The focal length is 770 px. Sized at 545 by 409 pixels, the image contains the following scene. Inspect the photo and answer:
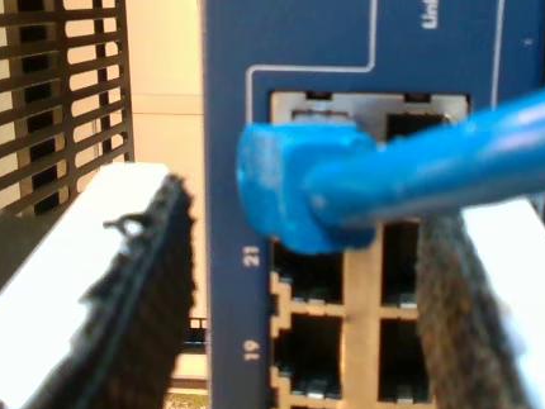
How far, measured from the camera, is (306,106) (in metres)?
0.100

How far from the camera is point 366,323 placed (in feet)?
0.348

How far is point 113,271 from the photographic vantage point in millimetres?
82

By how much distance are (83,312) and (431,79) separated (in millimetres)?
50

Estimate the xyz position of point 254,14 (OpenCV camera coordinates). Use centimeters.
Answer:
(-0.2, -2.4, 9.7)

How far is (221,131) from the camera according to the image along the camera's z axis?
10.2cm

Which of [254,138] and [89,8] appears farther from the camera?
[89,8]

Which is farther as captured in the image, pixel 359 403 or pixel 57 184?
pixel 57 184

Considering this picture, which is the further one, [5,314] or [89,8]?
[89,8]

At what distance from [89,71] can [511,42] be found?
15.00 inches

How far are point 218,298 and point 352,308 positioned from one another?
0.019 metres

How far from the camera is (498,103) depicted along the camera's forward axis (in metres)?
0.095

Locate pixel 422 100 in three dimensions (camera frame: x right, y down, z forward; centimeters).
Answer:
(1.9, -1.3, 9.7)

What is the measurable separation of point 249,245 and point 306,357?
20mm

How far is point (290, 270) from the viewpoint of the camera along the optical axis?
10.8cm

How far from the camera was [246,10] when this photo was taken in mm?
97

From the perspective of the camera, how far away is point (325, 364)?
0.113 metres

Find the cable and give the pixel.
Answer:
(519,148)
